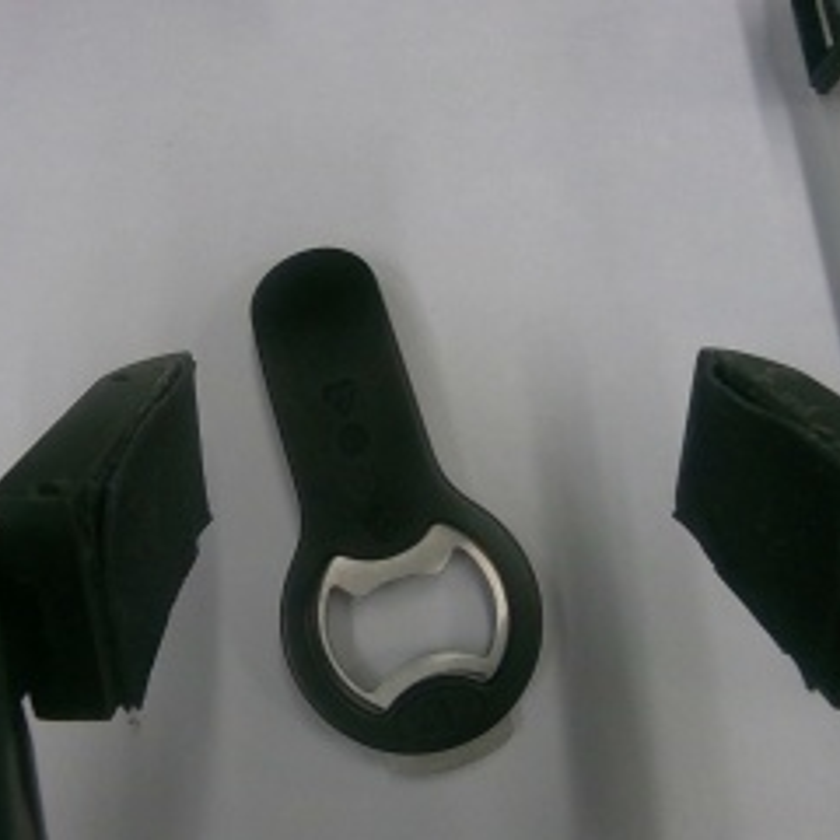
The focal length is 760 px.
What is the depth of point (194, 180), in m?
0.170
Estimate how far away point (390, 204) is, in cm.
16.2
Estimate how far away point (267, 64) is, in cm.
17.5
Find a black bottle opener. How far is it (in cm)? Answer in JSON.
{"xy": [390, 519], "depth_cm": 13.4}
